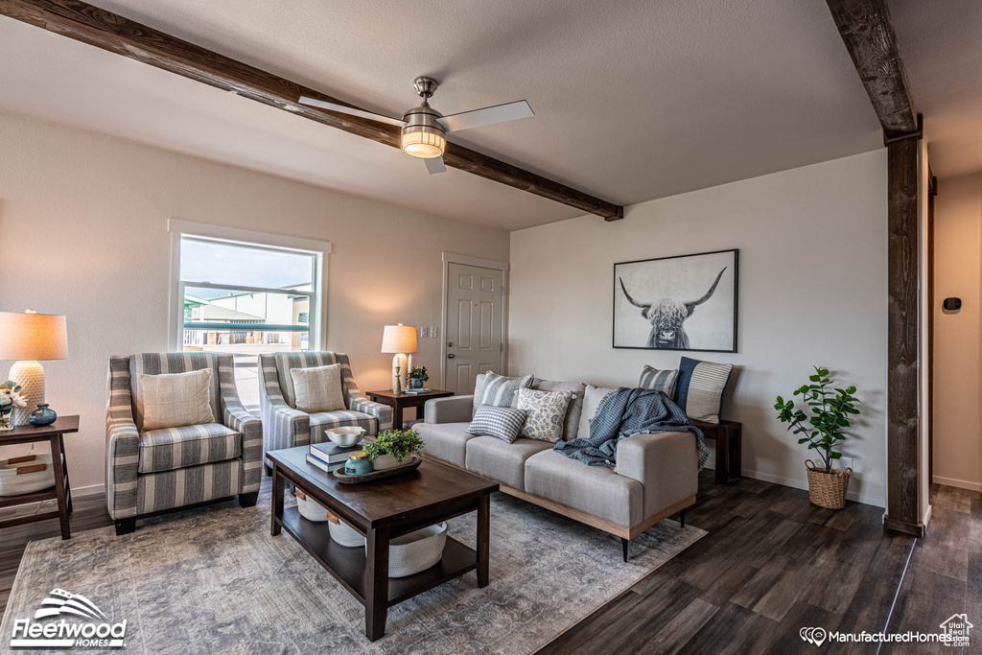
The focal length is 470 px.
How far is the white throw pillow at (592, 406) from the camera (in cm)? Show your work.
Edge pixels: (603, 387), (577, 436)
Physical span ≈ 39.1 cm
Apparent span = √((603 - 577)² + (436 - 387)²) = 55 px
Depth = focal length × physical span / apparent span = 470 × 39.1 / 55 = 334.1 cm
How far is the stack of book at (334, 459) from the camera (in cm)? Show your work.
Edge pixels: (308, 446), (360, 450)
Physical span ≈ 27.4 cm
Apparent span = √((360 - 308)² + (450 - 446)²) = 52 px
Depth = focal length × physical span / apparent span = 470 × 27.4 / 52 = 247.7 cm
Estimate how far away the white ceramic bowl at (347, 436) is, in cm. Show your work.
Edge pixels: (327, 435), (365, 431)
Physical span ≈ 21.9 cm
Apparent span = √((365 - 327)² + (435 - 431)²) = 38 px
Depth = focal length × physical span / apparent span = 470 × 21.9 / 38 = 270.9 cm
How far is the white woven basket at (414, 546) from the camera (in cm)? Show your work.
Edge pixels: (389, 577), (446, 523)
Physical span ≈ 34.6 cm
Apparent span = √((446 - 389)² + (577 - 523)²) = 79 px
Depth = focal length × physical span / apparent span = 470 × 34.6 / 79 = 205.8 cm
